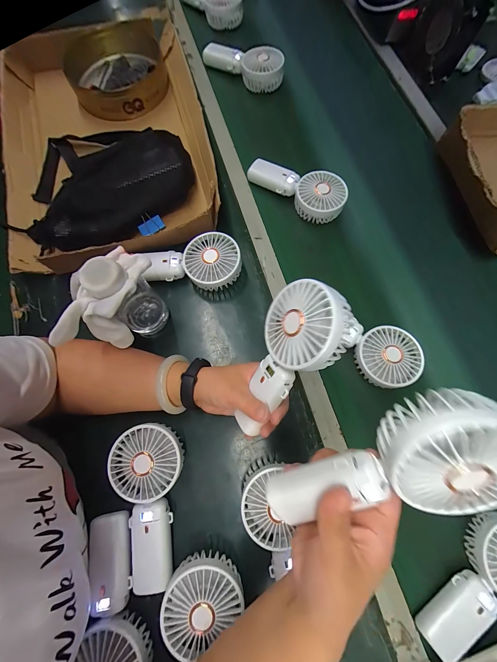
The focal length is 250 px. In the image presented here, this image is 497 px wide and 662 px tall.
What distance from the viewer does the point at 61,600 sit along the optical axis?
7.73 inches

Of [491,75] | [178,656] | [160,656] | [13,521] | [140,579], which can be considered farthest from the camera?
[491,75]

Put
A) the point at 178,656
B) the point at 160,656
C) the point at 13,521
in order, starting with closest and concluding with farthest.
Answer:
the point at 13,521, the point at 178,656, the point at 160,656

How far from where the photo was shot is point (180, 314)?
0.41 metres

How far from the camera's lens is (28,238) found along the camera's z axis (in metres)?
0.41

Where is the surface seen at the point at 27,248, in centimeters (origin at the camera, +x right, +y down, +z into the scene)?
(-34.8, -13.0, 40.0)

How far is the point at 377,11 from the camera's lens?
0.57m

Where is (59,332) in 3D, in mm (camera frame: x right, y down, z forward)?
(-193, 1, 259)

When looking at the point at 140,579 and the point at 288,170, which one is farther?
the point at 288,170

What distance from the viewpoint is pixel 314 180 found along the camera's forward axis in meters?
0.46

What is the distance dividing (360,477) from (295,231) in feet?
1.44

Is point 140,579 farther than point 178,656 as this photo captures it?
Yes

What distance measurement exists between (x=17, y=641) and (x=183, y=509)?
177 mm

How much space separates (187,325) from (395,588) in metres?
0.44

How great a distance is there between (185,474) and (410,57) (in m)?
0.97

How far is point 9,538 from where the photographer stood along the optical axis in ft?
0.62

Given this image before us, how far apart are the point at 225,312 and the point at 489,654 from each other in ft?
1.70

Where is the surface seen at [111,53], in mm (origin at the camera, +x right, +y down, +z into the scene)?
(-267, -543, 497)

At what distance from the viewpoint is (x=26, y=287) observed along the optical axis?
411 mm

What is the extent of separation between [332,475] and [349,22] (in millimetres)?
1088

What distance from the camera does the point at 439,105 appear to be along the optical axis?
613 mm

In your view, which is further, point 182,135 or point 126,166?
point 182,135

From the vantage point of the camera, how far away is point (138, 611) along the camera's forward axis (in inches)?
11.70
